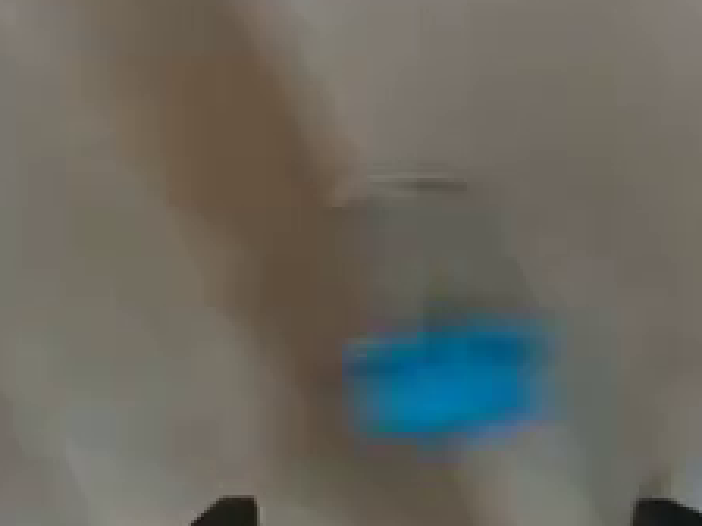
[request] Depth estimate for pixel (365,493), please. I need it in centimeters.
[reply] 12.2
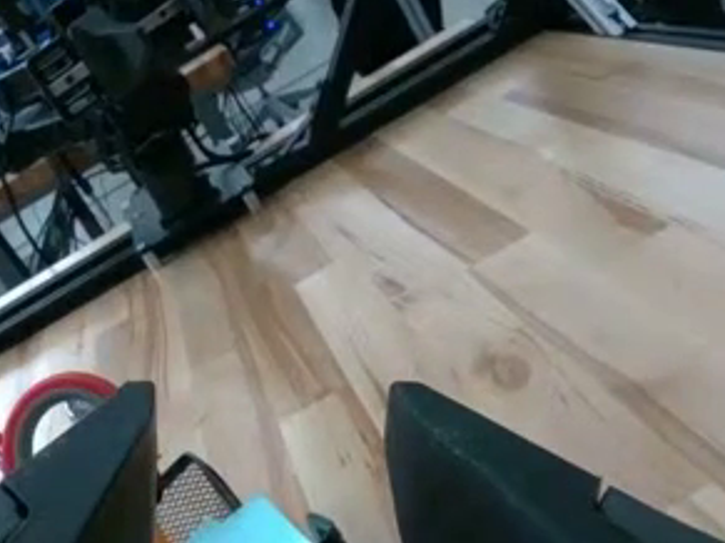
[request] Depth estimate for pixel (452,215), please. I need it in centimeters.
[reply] 56.1
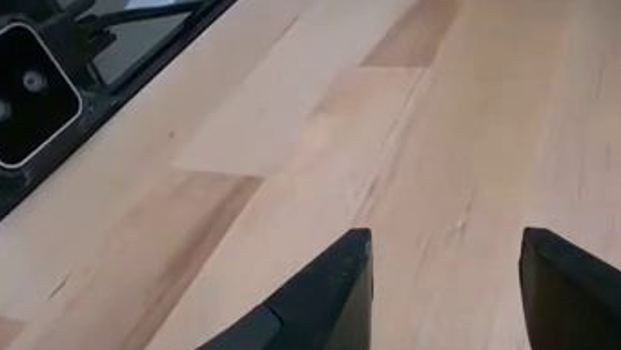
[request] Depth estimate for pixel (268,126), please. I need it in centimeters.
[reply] 23.1
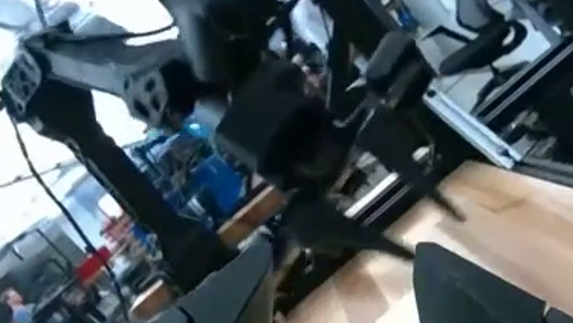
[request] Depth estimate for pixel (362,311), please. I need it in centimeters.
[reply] 49.5
